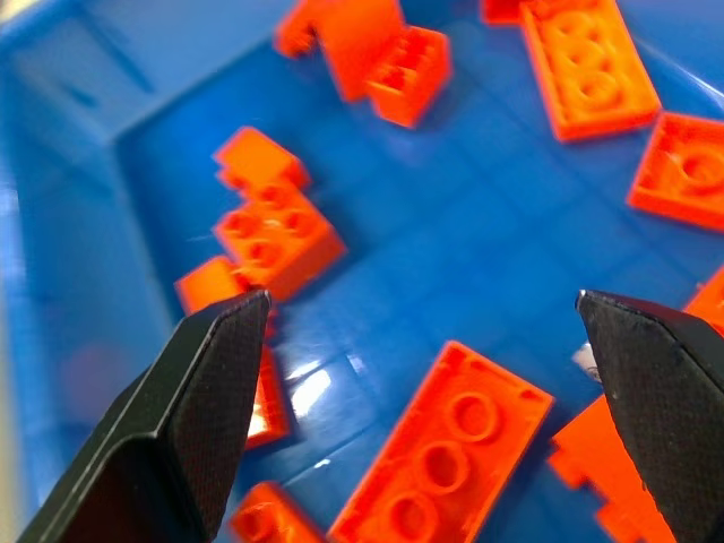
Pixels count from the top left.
Relative to the camera, the point at [232, 167] sits at a depth of 17 cm.
The camera's distance to the point at [79, 136] comes out to 19 cm.
The distance from the camera to the point at [55, 148] is 18 cm.
The 3D distance between the point at [232, 167] and the point at [79, 136] comes to 8 cm.
For the point at [231, 365] versus the point at [244, 241], closer to the camera is the point at [231, 365].
The point at [519, 250] sits 14 cm from the camera.
In camera coordinates, the point at [704, 141] has a depth of 13 cm.
As the crow flies, the point at [704, 141] to the point at [231, 365] is 15 cm.
